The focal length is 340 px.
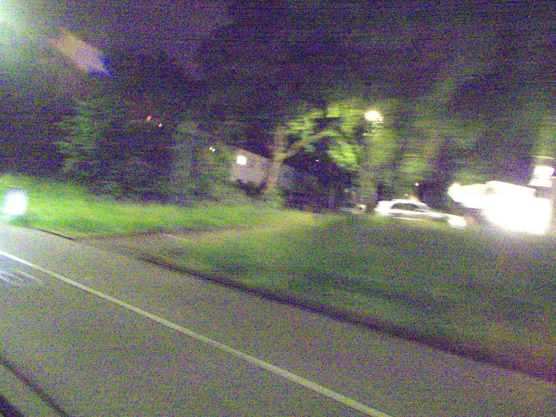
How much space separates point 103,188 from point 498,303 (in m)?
16.0

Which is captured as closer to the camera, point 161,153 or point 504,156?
point 504,156

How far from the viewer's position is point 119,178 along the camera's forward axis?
53.7 ft

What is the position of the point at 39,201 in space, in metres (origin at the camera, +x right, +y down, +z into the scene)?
(-8.50, -0.23, 12.91)

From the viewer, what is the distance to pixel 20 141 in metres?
28.9

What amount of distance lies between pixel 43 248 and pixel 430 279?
7729mm

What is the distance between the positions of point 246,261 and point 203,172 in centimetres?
1126

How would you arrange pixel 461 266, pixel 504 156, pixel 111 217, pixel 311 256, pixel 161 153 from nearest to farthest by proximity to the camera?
1. pixel 461 266
2. pixel 311 256
3. pixel 504 156
4. pixel 111 217
5. pixel 161 153

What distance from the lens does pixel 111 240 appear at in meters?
9.42

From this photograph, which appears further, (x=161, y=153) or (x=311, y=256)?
(x=161, y=153)

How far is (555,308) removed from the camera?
15.0ft

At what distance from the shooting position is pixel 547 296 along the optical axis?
4.86 m

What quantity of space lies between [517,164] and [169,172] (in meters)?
13.6

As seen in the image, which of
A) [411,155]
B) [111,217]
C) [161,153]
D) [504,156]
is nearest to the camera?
[504,156]

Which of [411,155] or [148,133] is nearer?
[411,155]

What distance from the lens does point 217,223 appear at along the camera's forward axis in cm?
1349

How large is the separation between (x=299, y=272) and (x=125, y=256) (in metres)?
4.06

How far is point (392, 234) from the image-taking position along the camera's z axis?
8898 millimetres

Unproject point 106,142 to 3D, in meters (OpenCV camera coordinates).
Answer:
(-7.91, -2.92, 16.57)

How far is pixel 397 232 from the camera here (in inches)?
341

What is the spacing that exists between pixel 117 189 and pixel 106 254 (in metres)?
9.05

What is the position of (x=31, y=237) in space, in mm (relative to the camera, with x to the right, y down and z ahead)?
(-6076, 699, 8905)

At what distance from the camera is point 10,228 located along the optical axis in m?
9.96
